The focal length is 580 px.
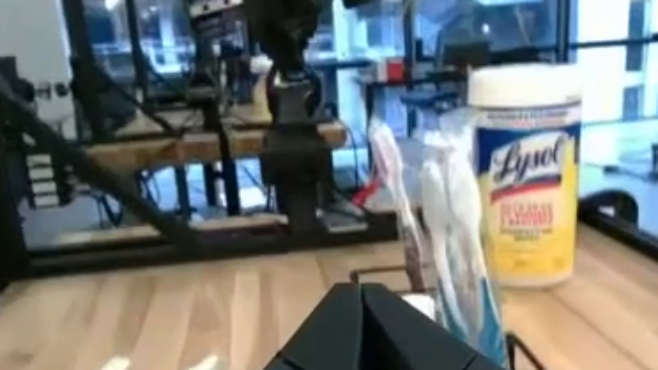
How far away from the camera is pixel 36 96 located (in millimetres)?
1901

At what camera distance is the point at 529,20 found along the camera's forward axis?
4.738 meters

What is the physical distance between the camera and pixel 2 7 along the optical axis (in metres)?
3.324

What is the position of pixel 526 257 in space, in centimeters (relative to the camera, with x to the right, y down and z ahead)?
(19.0, 7.0, 56.2)

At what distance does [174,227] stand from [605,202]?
0.540 meters

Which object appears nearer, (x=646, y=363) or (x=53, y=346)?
(x=646, y=363)

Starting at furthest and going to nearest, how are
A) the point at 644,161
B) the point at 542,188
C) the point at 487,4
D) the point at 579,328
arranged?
the point at 487,4 → the point at 644,161 → the point at 542,188 → the point at 579,328

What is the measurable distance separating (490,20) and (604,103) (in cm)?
119.0

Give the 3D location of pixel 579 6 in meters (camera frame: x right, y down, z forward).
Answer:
(2.010, -1.432, 4.761)

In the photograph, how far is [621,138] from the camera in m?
4.599

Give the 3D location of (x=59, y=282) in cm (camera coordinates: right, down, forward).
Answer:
(-32.0, 11.5, 66.9)

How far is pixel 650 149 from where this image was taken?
425.3 centimetres

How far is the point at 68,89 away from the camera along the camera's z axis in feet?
7.286

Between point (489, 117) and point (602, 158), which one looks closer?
point (489, 117)

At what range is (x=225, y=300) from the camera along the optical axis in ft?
1.956

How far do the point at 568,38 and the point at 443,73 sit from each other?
4.827ft

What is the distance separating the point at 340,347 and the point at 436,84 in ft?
13.650

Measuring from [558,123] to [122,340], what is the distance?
0.444 meters

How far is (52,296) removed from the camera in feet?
2.066

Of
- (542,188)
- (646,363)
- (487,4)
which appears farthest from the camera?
(487,4)

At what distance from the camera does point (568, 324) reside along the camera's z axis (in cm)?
49.9

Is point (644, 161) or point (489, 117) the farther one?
point (644, 161)

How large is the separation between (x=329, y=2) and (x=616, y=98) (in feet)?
16.251
